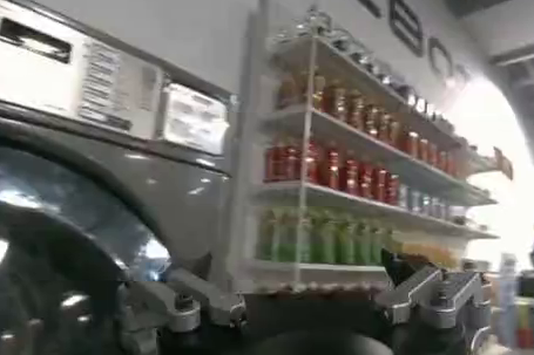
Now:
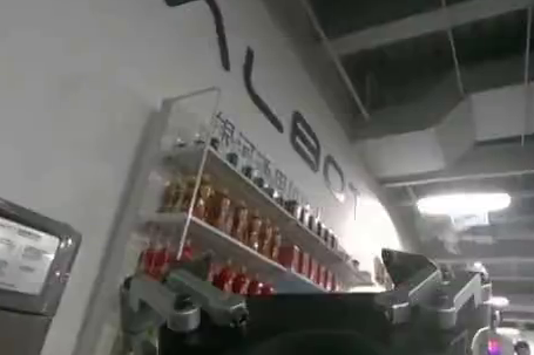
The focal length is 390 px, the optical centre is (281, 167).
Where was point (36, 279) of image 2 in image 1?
[214, 141]
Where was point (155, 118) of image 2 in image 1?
[254, 20]
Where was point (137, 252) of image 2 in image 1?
[263, 150]
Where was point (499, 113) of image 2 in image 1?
out of view
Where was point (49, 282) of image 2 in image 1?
[226, 145]
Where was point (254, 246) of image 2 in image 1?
[372, 135]
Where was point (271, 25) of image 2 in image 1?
out of view
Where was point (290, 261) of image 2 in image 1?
[409, 149]
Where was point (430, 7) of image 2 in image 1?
out of view
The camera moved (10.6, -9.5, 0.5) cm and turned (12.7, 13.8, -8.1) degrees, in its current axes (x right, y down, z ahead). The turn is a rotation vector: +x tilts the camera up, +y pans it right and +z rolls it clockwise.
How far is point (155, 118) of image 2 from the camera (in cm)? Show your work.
Same point in image 1: (254, 20)
Lens distortion: small
With the camera's turn undone = (254, 20) rotated by (-12.7, -13.8, 8.1) degrees = (176, 100)
Parallax in x = 176 - 155 = 21 px
Pixels from centre = 176 - 281 = -105 px
Depth = (focal length × move right - pixels from centre × move ahead) / parallax = (390 × 10.6 - (-105) × 0.5) / 21 = (4134 - (-52.5)) / 21 = 4186.5 / 21 = 199.4 cm
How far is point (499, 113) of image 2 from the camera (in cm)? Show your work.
Same point in image 1: out of view, so can't triangulate
Depth by eye ≈ 452.4 cm
